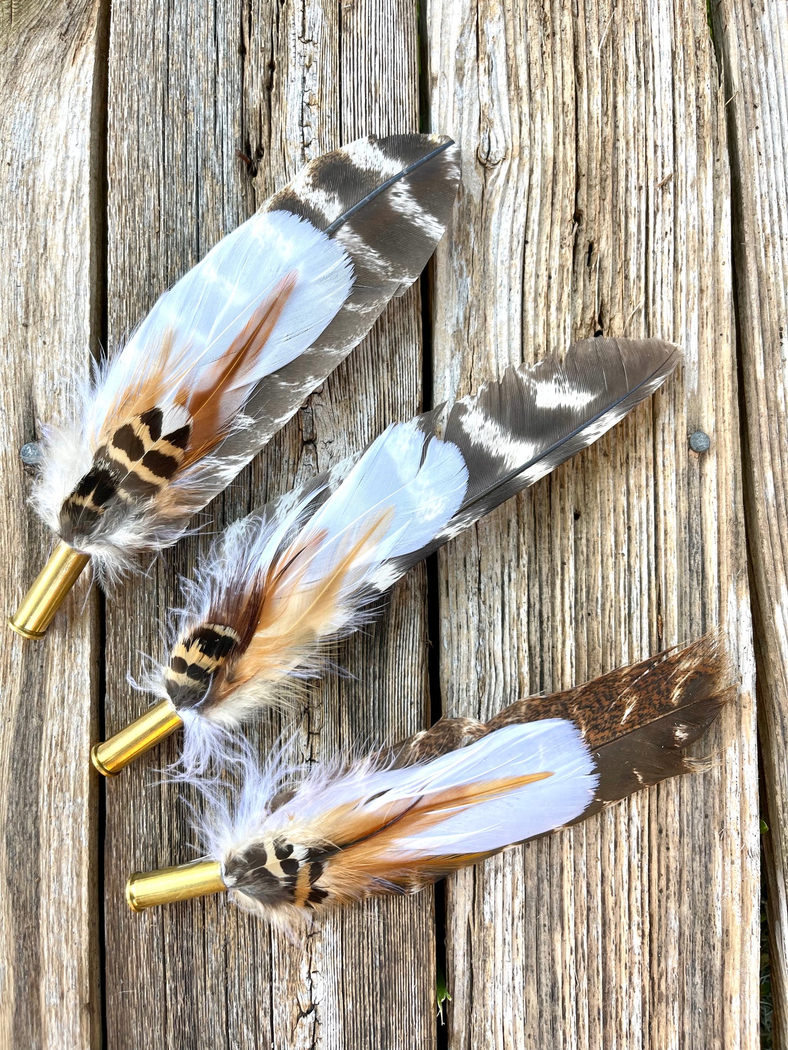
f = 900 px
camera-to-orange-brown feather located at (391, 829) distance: 11.3 inches
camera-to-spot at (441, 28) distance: 12.6 inches
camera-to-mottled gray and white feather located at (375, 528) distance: 11.3 inches
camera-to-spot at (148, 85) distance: 12.4 inches
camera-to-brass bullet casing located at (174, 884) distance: 11.1 inches
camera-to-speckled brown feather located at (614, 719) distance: 11.5 inches
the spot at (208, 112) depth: 12.4 inches
